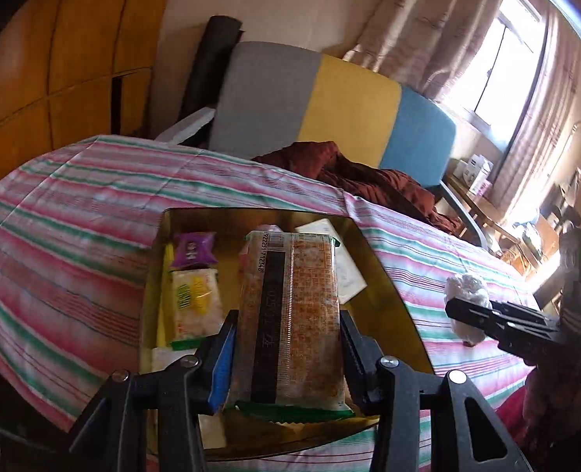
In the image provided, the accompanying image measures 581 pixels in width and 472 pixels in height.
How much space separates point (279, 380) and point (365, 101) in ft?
3.530

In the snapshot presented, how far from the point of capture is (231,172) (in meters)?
0.475

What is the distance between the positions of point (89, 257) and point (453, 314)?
0.422 meters

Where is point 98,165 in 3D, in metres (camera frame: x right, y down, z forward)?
(-0.426, -0.166, 0.394)

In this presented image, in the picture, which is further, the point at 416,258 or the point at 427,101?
the point at 427,101

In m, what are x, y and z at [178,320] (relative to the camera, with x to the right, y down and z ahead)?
(-0.103, 0.076, 0.193)

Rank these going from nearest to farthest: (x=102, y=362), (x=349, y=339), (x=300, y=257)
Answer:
(x=349, y=339) → (x=300, y=257) → (x=102, y=362)

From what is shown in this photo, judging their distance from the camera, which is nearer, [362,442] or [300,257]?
[300,257]

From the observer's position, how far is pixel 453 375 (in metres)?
0.058

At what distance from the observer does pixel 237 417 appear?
0.167 metres

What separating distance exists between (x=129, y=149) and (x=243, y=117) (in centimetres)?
57.4

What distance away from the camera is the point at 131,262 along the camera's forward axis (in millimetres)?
260

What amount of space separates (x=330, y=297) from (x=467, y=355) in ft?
1.187

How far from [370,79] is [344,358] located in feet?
3.633

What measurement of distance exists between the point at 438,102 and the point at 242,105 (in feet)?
3.295

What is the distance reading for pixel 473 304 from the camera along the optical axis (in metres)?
0.151

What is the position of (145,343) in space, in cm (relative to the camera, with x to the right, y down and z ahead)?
(-12.1, 8.8, 16.0)

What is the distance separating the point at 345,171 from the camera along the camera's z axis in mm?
675

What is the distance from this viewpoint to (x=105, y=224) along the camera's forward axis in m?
0.289

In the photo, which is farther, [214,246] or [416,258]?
[416,258]

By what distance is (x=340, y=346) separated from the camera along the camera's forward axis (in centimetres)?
9.4

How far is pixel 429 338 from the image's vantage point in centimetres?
28.8

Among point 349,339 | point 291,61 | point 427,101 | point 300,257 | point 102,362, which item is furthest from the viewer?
point 427,101
